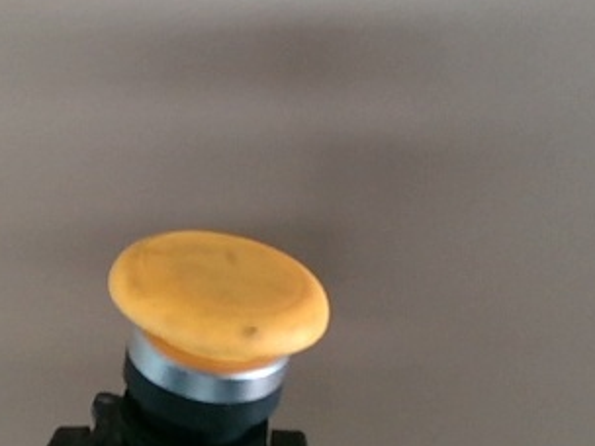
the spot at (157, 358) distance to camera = 5 inches
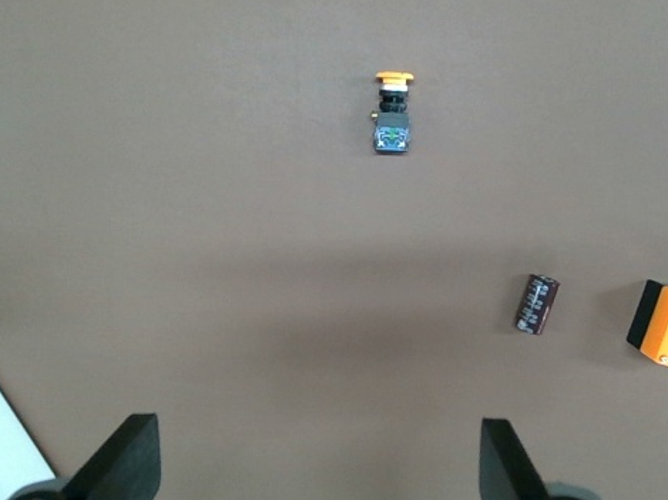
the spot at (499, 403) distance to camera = 25 inches
